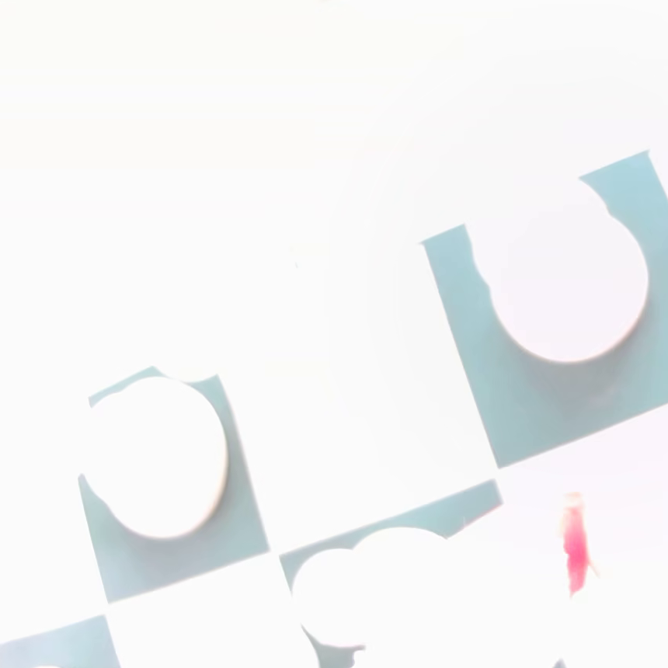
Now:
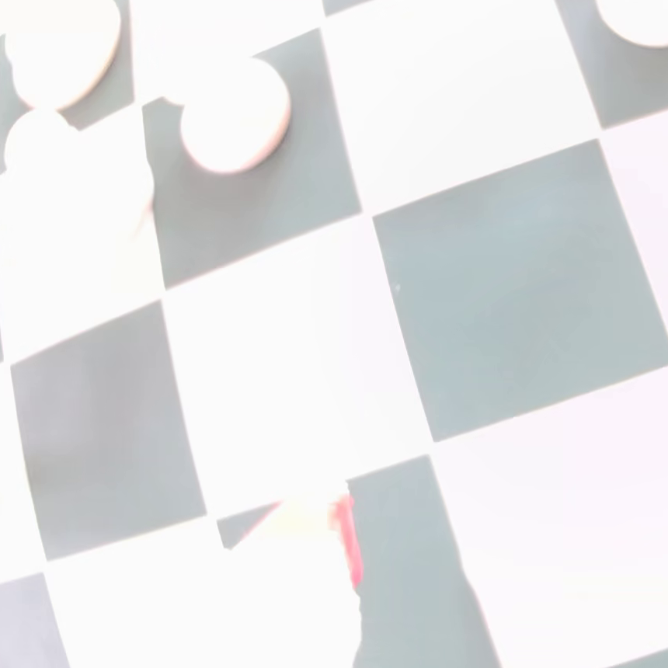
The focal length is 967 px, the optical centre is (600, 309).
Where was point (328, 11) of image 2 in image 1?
[501, 456]
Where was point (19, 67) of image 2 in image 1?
[105, 490]
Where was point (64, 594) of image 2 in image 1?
out of view
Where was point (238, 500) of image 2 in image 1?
out of view
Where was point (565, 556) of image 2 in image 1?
out of view
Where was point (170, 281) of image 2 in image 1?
out of view
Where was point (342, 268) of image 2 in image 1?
out of view
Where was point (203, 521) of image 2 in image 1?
out of view
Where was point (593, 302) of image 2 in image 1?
out of view
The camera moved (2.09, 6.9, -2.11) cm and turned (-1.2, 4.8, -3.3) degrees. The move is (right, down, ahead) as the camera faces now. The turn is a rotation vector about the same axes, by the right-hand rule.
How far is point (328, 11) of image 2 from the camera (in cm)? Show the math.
Match in image 1: (501, 456)
Lens distortion: too large to triangulate
Depth ≈ 15.4 cm
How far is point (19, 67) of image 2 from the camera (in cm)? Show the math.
Match in image 1: (105, 490)
Lens distortion: too large to triangulate
Depth ≈ 14.7 cm
